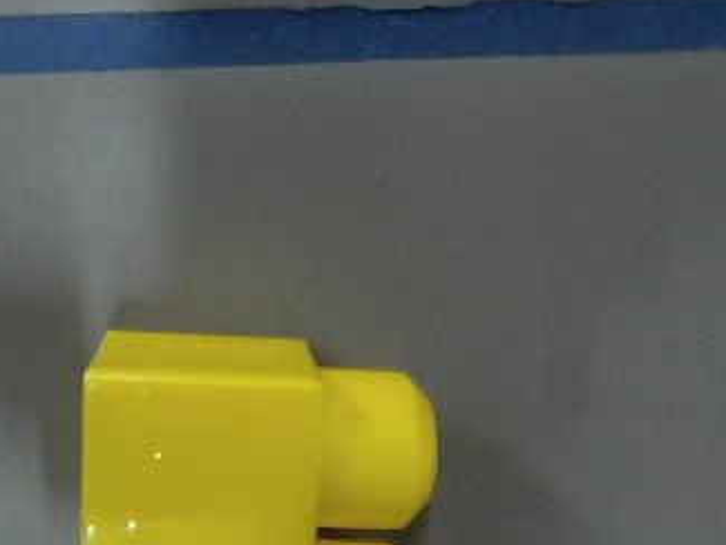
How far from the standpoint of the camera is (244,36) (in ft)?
0.59

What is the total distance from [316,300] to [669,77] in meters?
0.07

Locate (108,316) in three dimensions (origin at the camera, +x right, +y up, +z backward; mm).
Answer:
(-46, -8, -185)

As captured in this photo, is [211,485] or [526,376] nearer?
[211,485]

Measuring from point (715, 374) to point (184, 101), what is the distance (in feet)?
0.36

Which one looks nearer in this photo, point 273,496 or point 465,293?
point 273,496

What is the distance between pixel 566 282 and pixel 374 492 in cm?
5.4

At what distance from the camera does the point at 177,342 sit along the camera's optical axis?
0.18m

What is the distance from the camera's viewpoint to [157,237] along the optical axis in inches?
7.24

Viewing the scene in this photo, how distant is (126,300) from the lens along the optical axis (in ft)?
0.61

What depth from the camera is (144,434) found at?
158 mm

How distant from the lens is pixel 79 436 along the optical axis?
7.40 inches

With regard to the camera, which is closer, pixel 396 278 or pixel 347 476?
pixel 347 476

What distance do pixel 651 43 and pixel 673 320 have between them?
5.0 cm

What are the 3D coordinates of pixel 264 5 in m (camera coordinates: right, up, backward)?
(-0.017, 0.046, -0.180)

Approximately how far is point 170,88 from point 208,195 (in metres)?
0.02

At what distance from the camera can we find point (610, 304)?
195 mm

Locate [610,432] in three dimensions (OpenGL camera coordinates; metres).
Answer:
(0.046, -0.030, -0.199)

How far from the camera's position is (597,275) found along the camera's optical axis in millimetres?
194

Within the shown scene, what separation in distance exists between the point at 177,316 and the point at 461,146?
5.9 centimetres

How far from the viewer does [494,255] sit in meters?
0.19
